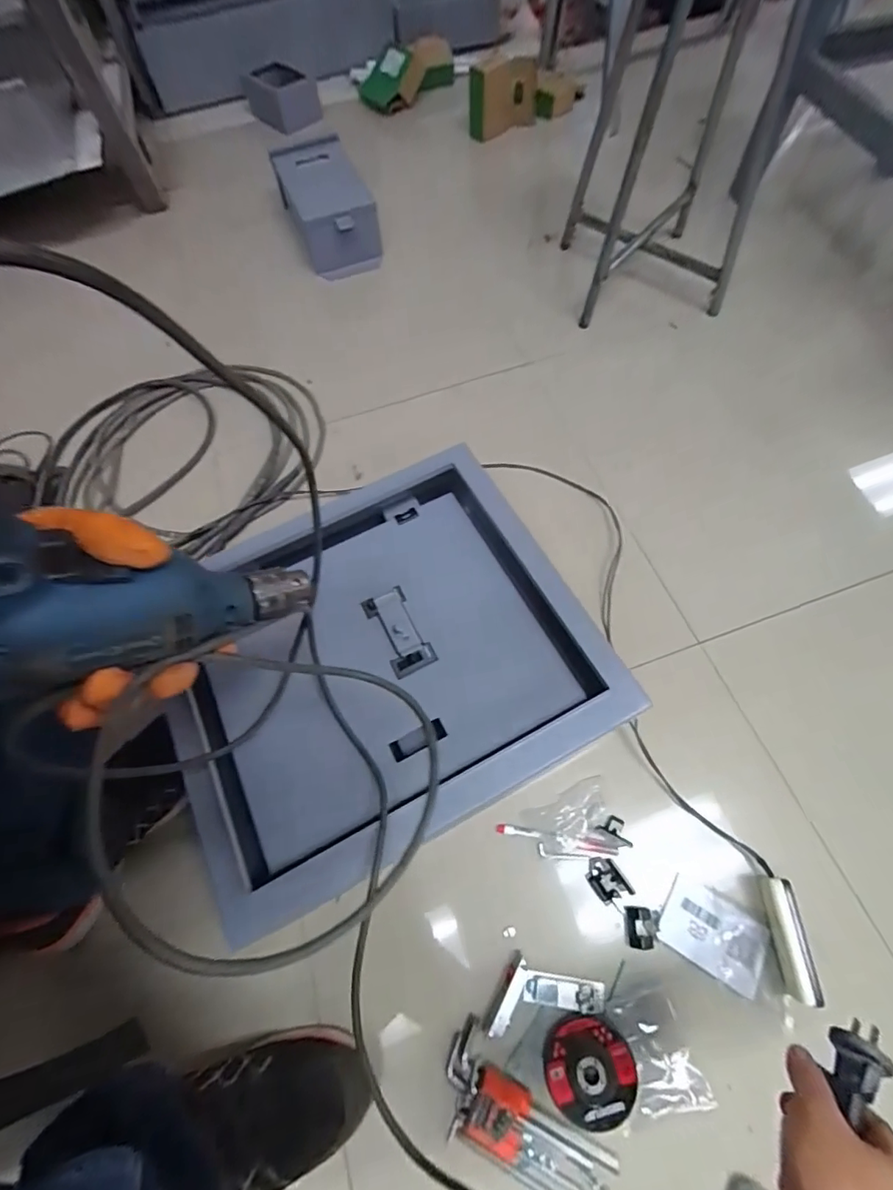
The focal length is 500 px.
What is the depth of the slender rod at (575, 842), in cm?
58.5
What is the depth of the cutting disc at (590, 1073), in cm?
49.7
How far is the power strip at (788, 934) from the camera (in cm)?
51.8
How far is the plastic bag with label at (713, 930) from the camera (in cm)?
53.7
